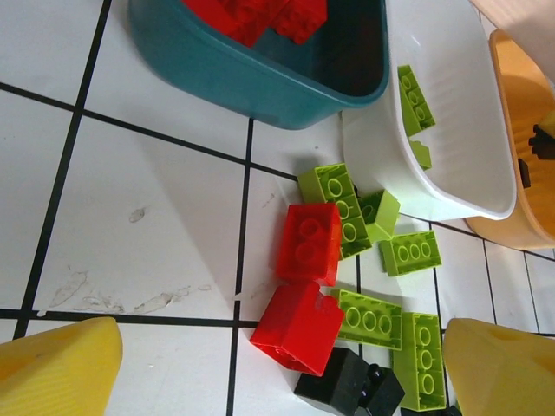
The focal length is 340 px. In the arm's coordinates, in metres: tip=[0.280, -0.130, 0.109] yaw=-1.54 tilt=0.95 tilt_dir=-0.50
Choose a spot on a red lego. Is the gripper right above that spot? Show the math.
Red lego: at (299, 325)
Spot straight below the gripper: (164, 329)
Offset right in the image ≈ 0.061 m
Offset up in the image ≈ 0.002 m
Image right, in the arm's axes = (cos(yaw), sin(yaw)) = (cos(-1.54), sin(-1.54)) = (0.031, -1.000)
Image up, in the arm's axes = (-sin(yaw), cos(yaw)) = (1.000, 0.031)
Move = offset right · image right + offset up · image up = 0.061 · (0.031, -1.000) + 0.002 · (1.000, 0.031) = (0.004, -0.061) m
Target = tip + move = (0.280, -0.130) + (0.004, -0.061) = (0.284, -0.191) m
Distance to move = √(0.004² + (-0.061)²) = 0.061 m
Lined up (within 0.02 m)? 0.061 ≥ 0.02, so no
